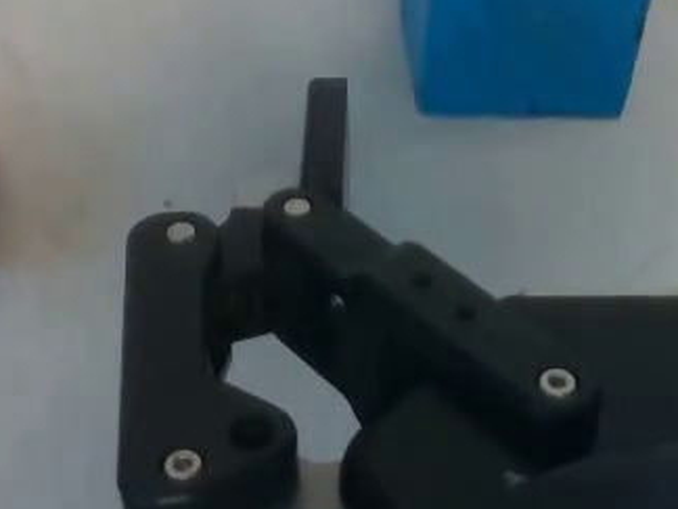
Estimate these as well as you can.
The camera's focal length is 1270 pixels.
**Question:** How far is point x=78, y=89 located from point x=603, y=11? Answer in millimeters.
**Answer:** Somewhere around 141 mm.

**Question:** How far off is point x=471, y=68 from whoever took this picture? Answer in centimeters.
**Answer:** It's roughly 28.1 cm from the lens.

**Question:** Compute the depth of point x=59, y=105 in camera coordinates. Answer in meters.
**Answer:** 0.341 m from the camera.

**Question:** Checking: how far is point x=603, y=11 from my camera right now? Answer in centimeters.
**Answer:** Its depth is about 27.3 cm.

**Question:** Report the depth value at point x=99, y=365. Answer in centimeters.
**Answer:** Point x=99, y=365 sits about 40.2 cm away.

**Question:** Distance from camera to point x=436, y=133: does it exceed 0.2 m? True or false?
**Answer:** true

